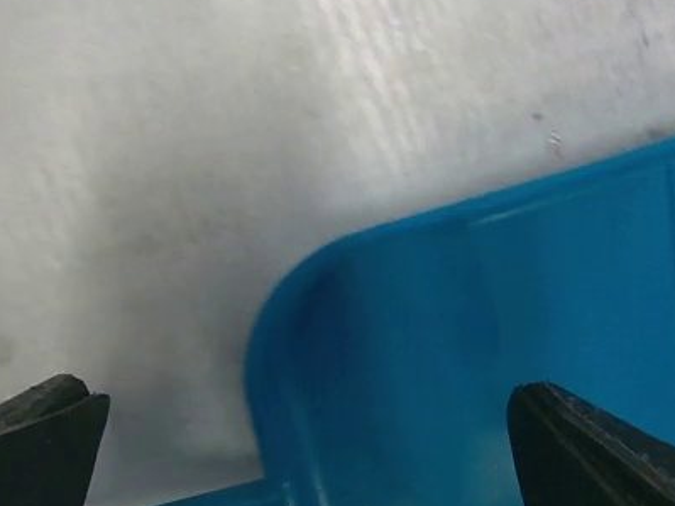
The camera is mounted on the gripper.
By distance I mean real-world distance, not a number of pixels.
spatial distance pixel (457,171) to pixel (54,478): 9.9 centimetres
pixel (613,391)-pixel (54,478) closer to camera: pixel (54,478)
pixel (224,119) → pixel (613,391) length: 10.7 centimetres
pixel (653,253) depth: 16.3 centimetres
